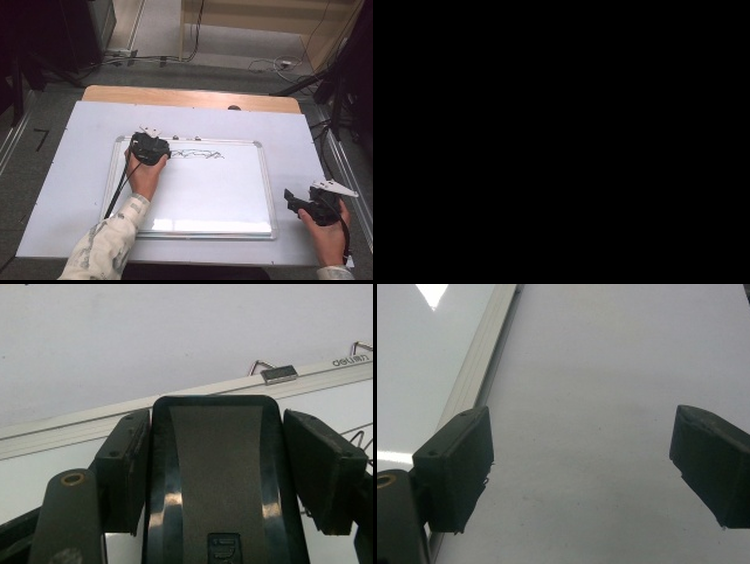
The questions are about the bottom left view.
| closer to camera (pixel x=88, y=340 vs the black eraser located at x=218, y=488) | black eraser located at x=218, y=488 |
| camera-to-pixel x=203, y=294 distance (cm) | 20.5 |
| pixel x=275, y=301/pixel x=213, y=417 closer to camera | pixel x=213, y=417 |
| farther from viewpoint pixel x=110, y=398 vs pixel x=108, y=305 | pixel x=108, y=305 |
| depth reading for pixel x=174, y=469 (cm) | 7.8 |
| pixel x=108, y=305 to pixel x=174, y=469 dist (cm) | 16.6 |
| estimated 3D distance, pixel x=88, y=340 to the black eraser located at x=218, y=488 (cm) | 14.8 |
